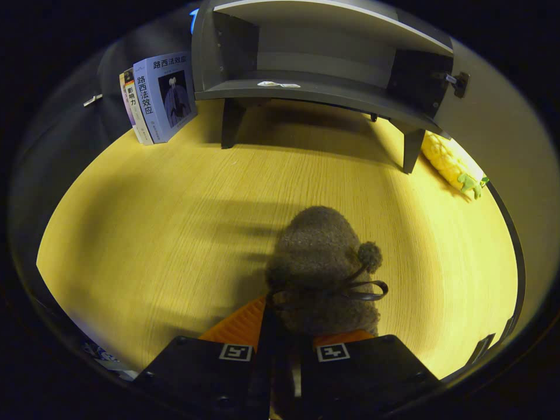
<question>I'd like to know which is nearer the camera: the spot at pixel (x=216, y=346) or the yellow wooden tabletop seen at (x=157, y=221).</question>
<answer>Closer: the spot at pixel (x=216, y=346)</answer>
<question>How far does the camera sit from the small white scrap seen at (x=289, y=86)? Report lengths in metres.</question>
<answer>The camera is 0.206 m from the small white scrap seen at (x=289, y=86).</answer>
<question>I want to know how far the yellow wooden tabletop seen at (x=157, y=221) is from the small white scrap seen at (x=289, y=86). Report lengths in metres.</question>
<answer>approx 0.265 m</answer>
